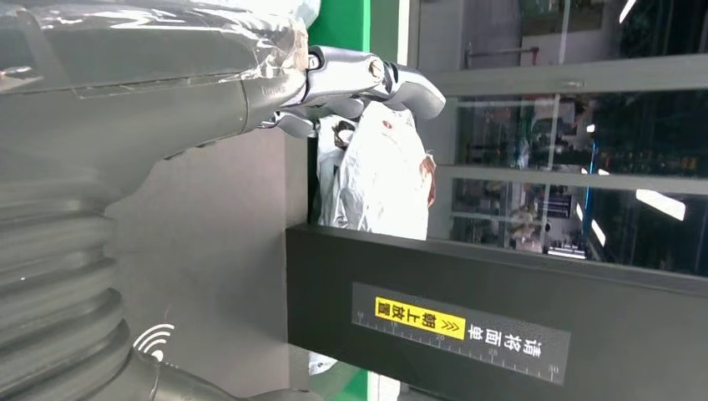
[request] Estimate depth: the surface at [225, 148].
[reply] 13.8 inches
